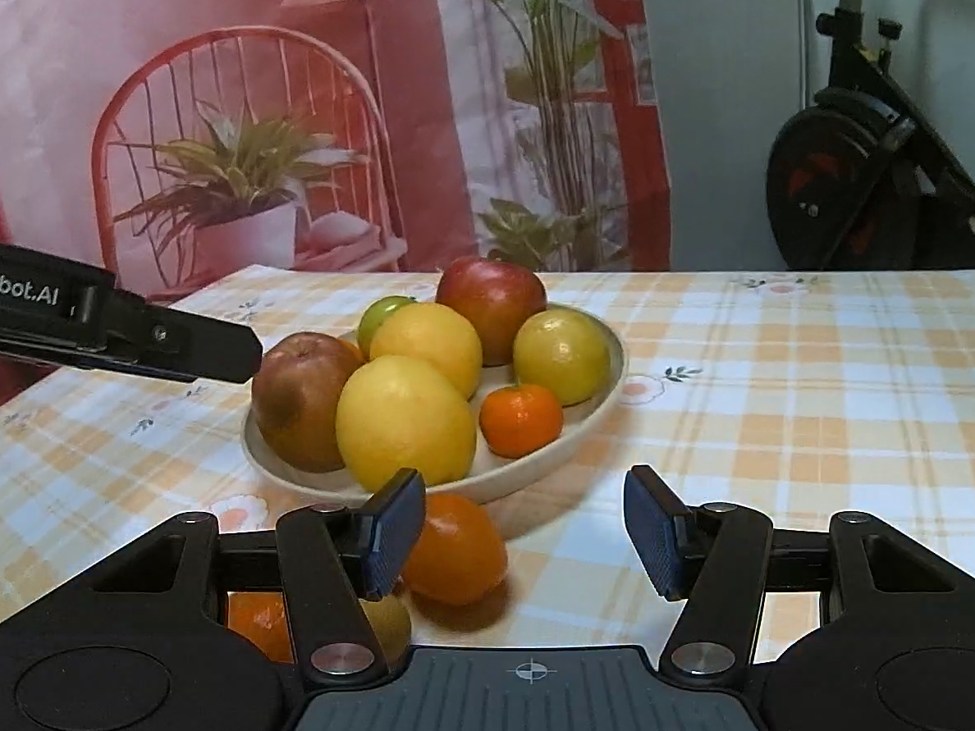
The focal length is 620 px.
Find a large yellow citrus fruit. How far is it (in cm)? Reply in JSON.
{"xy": [404, 415], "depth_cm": 22.6}
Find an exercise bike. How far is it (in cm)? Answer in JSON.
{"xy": [864, 182], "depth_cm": 108.1}
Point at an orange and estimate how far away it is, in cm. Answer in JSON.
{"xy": [459, 556], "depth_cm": 18.4}
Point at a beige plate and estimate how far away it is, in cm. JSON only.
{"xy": [495, 478], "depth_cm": 21.8}
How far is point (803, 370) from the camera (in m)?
0.297
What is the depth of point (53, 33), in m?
0.521
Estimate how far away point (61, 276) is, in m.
0.110
